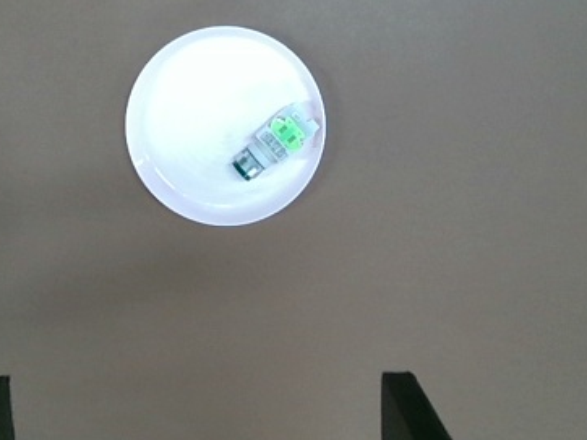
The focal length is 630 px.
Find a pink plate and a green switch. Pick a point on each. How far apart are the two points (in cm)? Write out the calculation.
Pink plate: at (187, 116), depth: about 58.8 cm
Green switch: at (276, 142), depth: about 57.0 cm
Offset across the image: about 8.6 cm
Depth offset = 58.8 - 57.0 = 1.8 cm
Straight-line distance = sqrt(offset across the image^2 + depth offset^2) = sqrt(8.6^2 + 1.8^2) = 8.8 cm
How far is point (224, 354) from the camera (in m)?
0.63
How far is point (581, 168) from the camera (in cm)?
59.1
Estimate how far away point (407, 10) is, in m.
0.57
